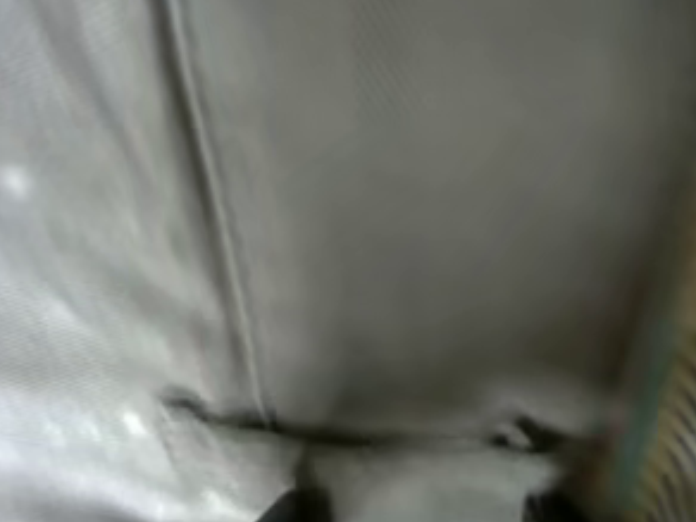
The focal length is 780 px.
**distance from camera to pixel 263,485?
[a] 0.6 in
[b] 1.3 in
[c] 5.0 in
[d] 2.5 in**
c

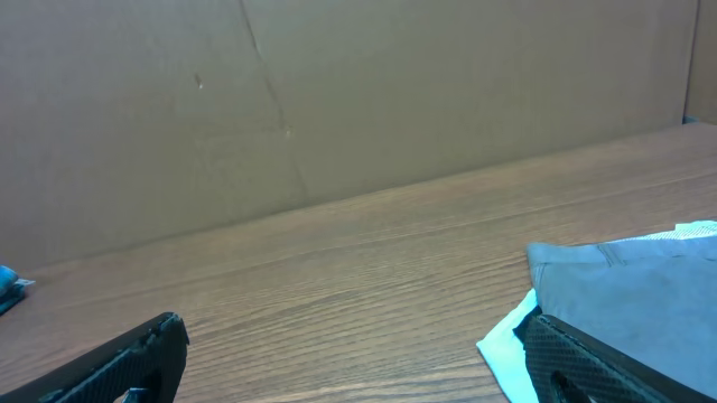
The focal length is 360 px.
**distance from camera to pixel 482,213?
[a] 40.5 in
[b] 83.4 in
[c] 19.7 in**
c

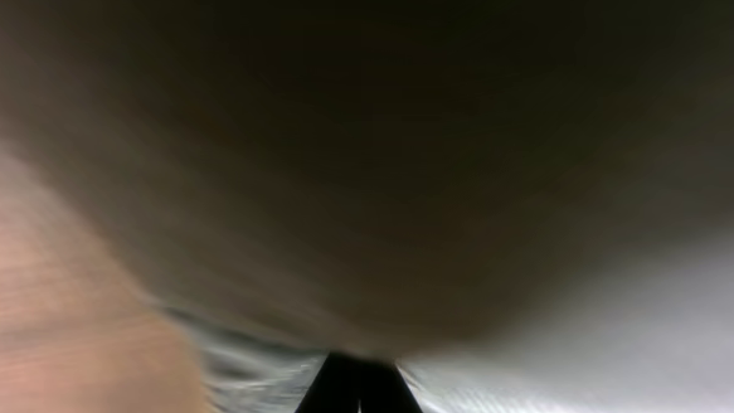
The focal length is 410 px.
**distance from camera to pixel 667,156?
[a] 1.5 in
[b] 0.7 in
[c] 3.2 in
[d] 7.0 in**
c

